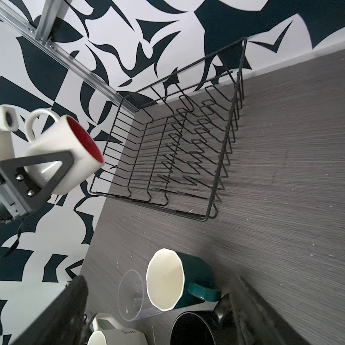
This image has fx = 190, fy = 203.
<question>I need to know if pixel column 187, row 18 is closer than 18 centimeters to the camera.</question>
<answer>no</answer>
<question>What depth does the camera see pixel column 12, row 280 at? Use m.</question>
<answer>0.597 meters</answer>
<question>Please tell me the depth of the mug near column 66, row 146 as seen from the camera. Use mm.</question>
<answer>247 millimeters</answer>
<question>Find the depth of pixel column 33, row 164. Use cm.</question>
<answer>23.2 centimeters</answer>
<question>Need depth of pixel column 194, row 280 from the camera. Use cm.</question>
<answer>29.6 centimeters</answer>
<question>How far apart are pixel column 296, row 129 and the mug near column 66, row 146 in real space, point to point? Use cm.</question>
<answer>39.1 centimeters</answer>
